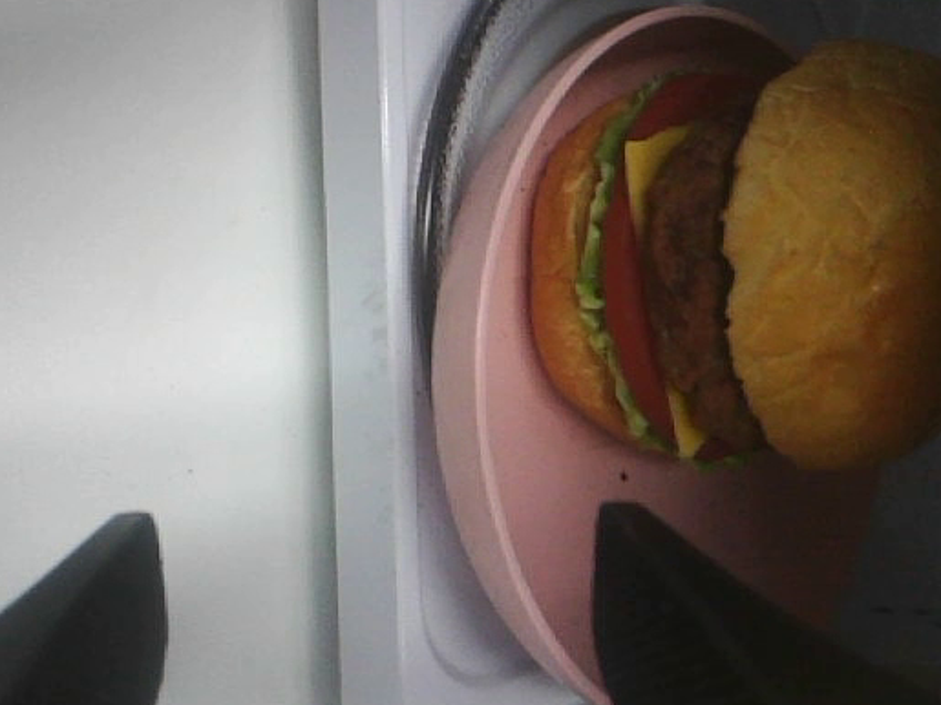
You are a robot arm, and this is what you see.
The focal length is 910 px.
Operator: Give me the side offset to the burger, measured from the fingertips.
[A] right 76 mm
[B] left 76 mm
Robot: A
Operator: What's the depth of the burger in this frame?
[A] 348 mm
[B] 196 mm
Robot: B
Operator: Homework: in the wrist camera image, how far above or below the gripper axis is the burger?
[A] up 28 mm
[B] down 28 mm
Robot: A
